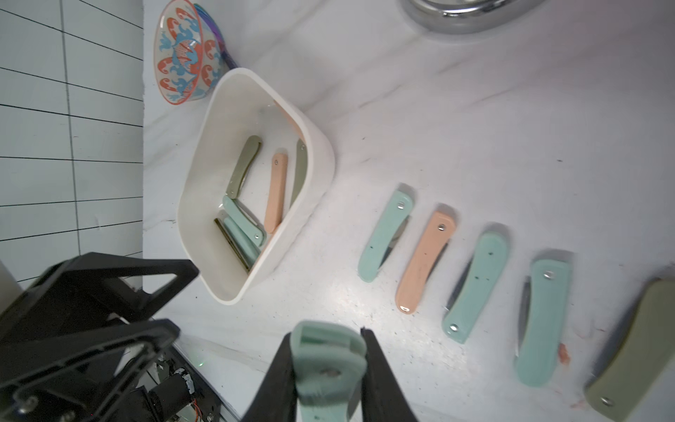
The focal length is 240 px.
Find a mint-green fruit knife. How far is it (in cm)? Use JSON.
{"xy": [329, 358], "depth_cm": 6.7}
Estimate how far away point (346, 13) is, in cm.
24.7
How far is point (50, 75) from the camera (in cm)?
43.1
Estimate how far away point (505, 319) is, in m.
0.198
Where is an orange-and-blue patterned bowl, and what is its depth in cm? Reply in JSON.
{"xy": [183, 54], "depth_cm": 35.9}
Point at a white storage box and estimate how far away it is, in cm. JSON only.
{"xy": [321, 146], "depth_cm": 22.8}
